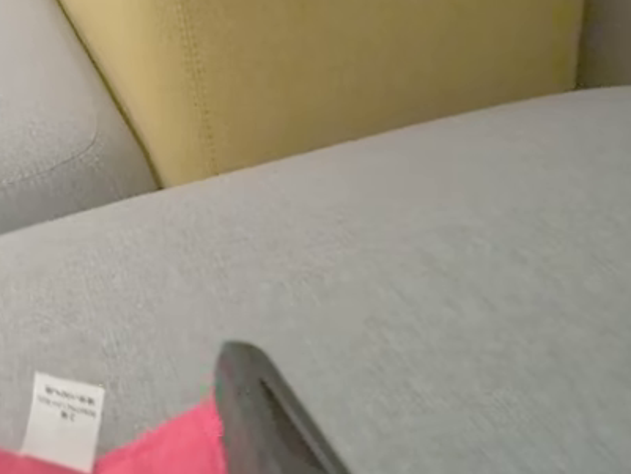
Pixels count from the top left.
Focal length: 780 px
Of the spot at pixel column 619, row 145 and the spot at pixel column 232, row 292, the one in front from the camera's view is the spot at pixel column 232, row 292.
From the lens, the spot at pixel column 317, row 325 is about 31.3 centimeters away.
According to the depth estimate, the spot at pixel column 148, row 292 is 34.1 centimeters from the camera.
